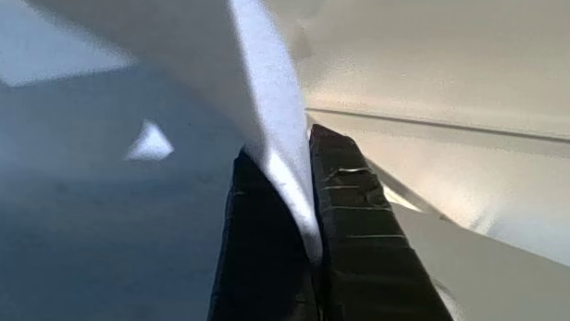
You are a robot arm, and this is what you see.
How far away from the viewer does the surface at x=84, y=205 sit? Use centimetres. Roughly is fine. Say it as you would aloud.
Nineteen centimetres.

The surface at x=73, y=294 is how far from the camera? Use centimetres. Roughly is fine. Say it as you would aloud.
Eighteen centimetres.

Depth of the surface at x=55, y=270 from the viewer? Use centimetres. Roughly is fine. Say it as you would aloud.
Eighteen centimetres.

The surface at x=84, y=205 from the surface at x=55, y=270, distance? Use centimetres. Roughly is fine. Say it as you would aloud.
Two centimetres.

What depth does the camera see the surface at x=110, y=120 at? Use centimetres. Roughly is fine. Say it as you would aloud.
Eighteen centimetres.

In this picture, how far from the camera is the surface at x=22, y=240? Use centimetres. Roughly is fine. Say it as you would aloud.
Eighteen centimetres.

